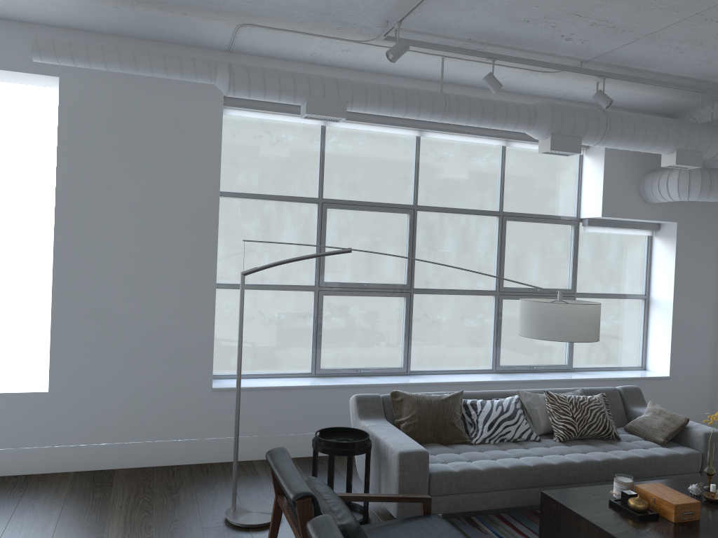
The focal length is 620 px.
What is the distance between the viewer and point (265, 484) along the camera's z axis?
14.7ft

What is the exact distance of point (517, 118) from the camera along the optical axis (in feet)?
16.0

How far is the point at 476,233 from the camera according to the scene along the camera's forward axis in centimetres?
2463

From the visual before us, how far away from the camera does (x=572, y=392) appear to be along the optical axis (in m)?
4.85

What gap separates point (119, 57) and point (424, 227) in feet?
63.3

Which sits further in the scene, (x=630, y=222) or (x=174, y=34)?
(x=630, y=222)

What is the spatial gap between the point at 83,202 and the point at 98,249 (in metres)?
0.36

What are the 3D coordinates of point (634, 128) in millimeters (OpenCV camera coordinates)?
(2303, -1173, 5189)

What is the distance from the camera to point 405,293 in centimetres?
573

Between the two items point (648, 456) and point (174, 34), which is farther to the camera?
point (174, 34)

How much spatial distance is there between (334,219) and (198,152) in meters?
16.0

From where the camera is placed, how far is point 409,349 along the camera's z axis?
577 centimetres

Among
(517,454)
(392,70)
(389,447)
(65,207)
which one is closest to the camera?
(389,447)

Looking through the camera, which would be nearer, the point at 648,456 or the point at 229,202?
the point at 648,456

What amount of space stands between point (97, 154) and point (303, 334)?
15864 millimetres

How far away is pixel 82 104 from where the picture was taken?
14.9 ft

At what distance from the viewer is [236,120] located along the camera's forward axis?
18765 millimetres

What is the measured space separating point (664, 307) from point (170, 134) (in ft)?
16.7

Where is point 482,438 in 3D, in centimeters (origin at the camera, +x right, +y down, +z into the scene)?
(86, 118, 432)

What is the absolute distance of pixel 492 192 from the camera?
81.9 ft

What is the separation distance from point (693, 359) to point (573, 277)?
5.04ft

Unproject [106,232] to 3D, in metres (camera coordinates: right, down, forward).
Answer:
(-1.87, -0.27, 4.61)

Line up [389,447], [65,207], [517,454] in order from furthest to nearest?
[65,207] → [517,454] → [389,447]
